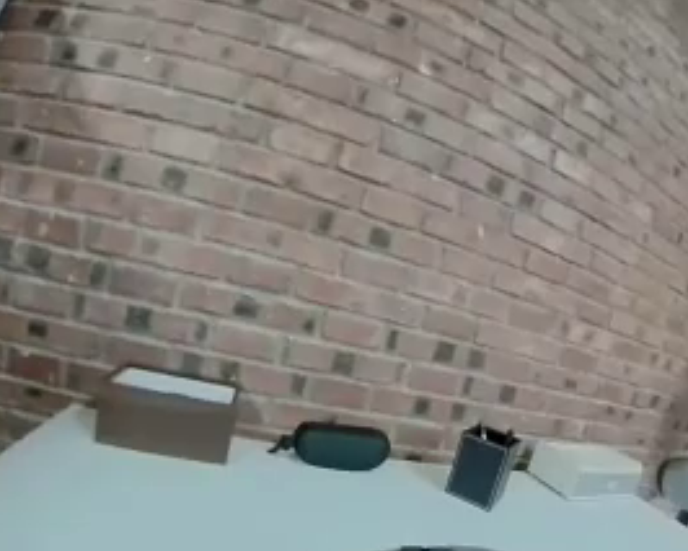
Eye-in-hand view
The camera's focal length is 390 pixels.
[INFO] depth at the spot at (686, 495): 12.1 centimeters
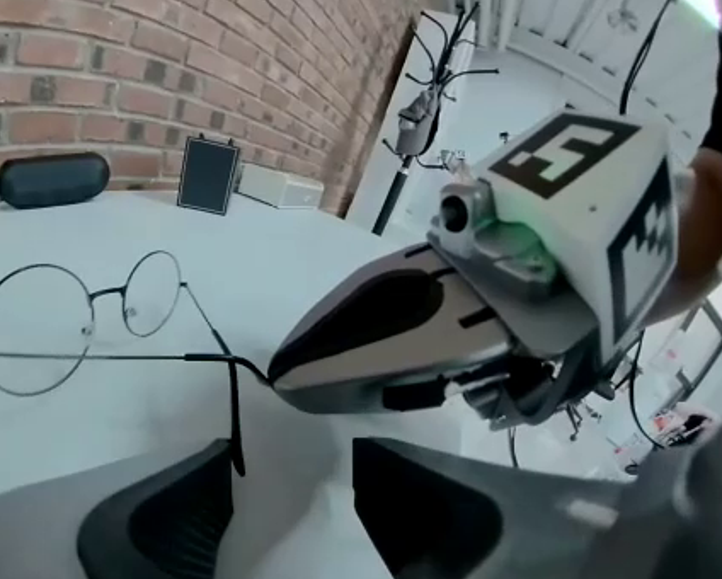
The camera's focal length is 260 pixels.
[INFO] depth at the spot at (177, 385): 11.4 centimeters
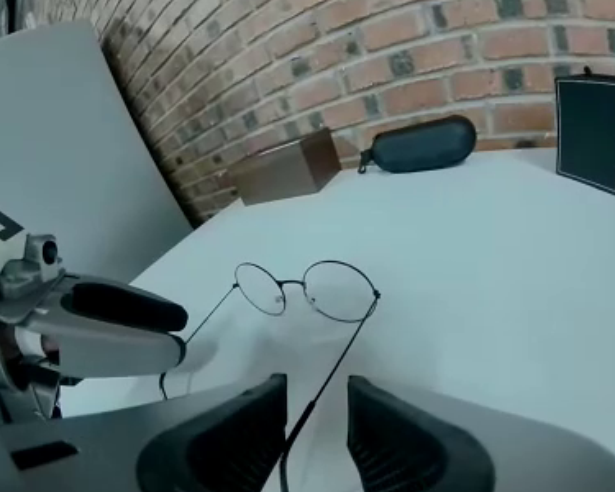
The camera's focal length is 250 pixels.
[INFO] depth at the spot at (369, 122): 43.9 centimeters
